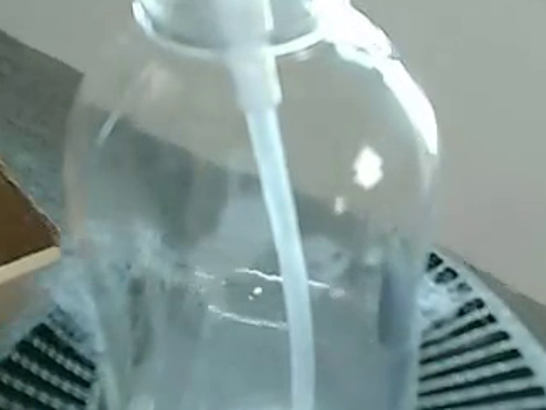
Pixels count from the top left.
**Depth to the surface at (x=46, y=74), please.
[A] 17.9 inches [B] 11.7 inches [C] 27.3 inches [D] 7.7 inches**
A

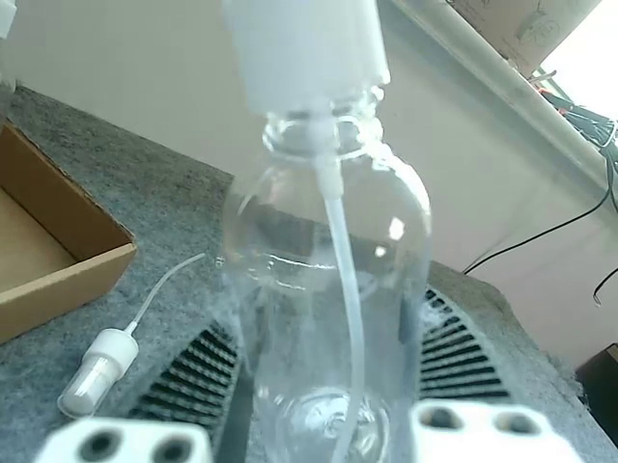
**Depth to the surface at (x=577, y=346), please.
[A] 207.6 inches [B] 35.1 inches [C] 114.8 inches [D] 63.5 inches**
B

